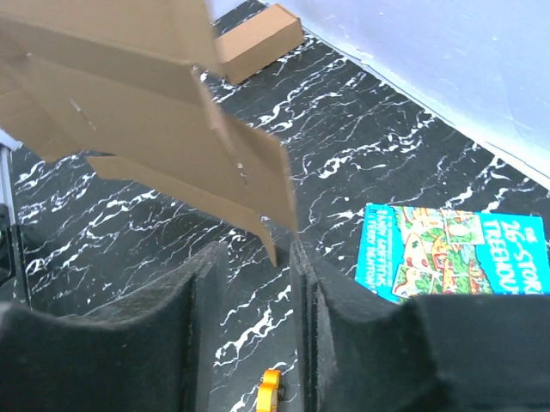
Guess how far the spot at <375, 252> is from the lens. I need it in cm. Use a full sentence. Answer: The estimated depth of the spot at <375, 252> from the camera is 41.0 cm.
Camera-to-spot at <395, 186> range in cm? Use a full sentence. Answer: The camera sees the spot at <395, 186> at a depth of 47.7 cm.
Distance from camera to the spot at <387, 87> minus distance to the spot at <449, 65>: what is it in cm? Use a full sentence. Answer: The distance from the camera to the spot at <387, 87> exceeds that to the spot at <449, 65> by 10.0 cm.
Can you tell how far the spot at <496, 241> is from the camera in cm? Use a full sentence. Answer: Looking through the camera, the spot at <496, 241> is about 38.2 cm away.
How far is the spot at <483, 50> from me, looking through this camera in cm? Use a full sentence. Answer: From where the picture was taken, the spot at <483, 50> is about 42.0 cm away.
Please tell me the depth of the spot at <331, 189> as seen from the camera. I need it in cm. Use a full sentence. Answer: The camera sees the spot at <331, 189> at a depth of 50.3 cm.
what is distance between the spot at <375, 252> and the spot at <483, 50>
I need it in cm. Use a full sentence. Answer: Between the spot at <375, 252> and the spot at <483, 50>, the distance is 29.0 cm.
